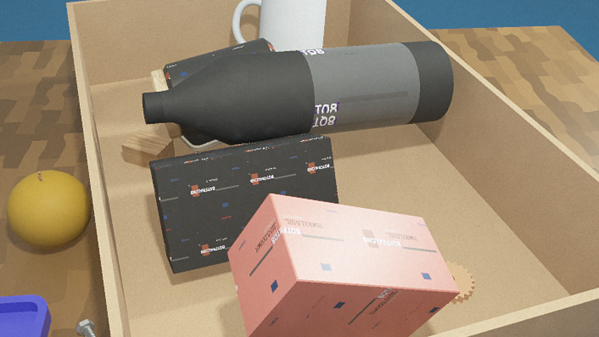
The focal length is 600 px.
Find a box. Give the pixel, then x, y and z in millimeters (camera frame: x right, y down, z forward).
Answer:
(233, 192), at (-58, 21, 527)

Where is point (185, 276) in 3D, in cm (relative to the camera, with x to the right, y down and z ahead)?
(-10.6, 10.0, 55.5)

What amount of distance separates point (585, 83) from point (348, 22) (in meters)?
0.351

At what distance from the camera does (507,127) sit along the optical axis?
0.596m

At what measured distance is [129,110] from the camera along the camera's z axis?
776mm

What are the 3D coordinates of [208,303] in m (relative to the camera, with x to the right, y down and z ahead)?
(-0.081, 0.120, 0.531)

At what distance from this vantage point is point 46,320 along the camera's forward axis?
0.500 metres

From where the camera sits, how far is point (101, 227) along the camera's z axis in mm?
436

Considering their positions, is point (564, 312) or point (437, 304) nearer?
point (564, 312)

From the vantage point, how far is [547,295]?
553 mm

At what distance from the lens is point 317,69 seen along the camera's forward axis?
22.89 inches

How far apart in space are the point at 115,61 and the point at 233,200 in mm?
388

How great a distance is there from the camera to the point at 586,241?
0.523 m

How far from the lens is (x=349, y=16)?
90.0cm

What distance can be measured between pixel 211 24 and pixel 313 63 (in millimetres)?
299

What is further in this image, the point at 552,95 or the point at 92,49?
the point at 552,95

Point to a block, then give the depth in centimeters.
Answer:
(147, 148), 67.1 centimeters

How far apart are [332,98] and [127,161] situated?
0.259 metres
